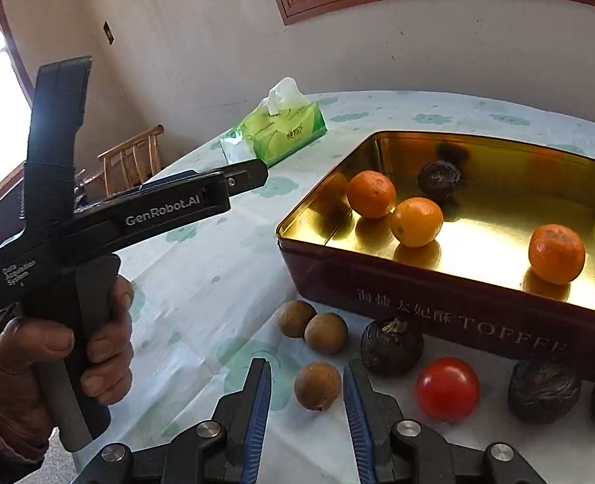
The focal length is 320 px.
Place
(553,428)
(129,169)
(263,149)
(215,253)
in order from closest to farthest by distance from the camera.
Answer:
(553,428) → (215,253) → (263,149) → (129,169)

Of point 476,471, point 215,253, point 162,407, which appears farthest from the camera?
point 215,253

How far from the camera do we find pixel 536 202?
0.739 ft

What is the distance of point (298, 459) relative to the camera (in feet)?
0.432

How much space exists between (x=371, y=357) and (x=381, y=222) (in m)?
0.135

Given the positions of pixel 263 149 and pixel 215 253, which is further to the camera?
pixel 263 149

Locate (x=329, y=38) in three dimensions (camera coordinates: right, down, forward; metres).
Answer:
(0.081, -0.571, 0.752)

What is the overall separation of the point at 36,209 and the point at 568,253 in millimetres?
280

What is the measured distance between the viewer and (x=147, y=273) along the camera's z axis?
0.321 m

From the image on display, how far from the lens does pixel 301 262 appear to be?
196 millimetres

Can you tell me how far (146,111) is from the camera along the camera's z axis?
82.58 inches

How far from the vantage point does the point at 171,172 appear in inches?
23.23

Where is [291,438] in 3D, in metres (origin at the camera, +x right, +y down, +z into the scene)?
(-0.004, 0.101, 0.143)

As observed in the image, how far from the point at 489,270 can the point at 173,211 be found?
0.196 m

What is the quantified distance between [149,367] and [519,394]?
0.242 meters

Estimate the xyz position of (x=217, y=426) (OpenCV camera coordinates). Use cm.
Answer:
(-2.2, 4.9, 7.4)

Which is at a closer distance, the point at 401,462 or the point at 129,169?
the point at 401,462

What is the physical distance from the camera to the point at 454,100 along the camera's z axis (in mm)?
476

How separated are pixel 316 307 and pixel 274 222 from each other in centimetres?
12.6

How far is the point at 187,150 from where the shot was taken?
1927mm

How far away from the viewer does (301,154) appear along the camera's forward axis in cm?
44.2

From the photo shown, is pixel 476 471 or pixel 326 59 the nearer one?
pixel 476 471

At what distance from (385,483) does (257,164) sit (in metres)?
0.184
